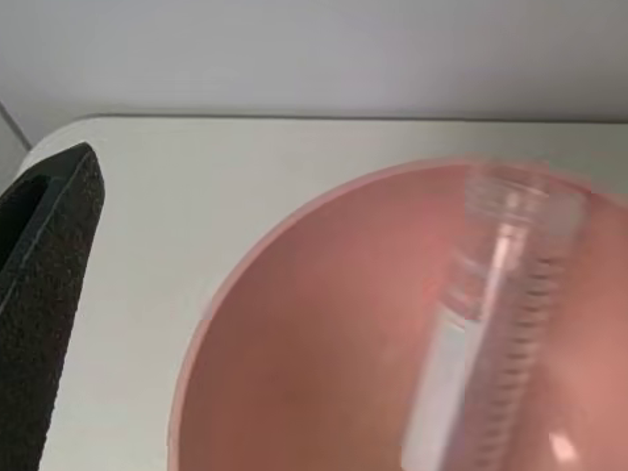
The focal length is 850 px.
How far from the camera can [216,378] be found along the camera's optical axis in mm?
236

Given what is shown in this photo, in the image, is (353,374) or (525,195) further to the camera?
(353,374)

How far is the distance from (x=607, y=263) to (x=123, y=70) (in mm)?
191

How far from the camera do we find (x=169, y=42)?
30.7 centimetres

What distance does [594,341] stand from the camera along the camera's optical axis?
0.25 meters

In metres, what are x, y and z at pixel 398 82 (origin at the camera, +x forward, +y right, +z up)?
(0.318, 0.032, 0.058)

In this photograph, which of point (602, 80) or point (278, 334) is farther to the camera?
point (602, 80)

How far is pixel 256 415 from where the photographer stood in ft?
0.83

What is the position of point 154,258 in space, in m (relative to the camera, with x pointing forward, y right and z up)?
(0.326, -0.059, -0.008)

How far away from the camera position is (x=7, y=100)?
0.34 meters

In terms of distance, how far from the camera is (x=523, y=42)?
29.1cm

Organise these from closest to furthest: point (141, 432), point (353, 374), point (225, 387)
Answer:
point (225, 387)
point (353, 374)
point (141, 432)

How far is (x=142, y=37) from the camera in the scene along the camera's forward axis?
30.5cm

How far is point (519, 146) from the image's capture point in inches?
12.83

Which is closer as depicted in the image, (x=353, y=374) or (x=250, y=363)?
(x=250, y=363)

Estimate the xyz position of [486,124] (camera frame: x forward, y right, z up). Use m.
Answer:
(0.331, 0.069, 0.044)

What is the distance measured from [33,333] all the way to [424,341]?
19.2 cm

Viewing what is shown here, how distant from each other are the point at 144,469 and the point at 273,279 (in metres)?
0.09

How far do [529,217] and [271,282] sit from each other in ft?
0.25

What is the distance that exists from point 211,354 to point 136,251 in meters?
0.11

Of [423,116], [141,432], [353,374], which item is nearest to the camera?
[353,374]

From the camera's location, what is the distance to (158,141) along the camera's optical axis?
34.7 centimetres

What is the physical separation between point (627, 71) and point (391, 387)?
142 millimetres
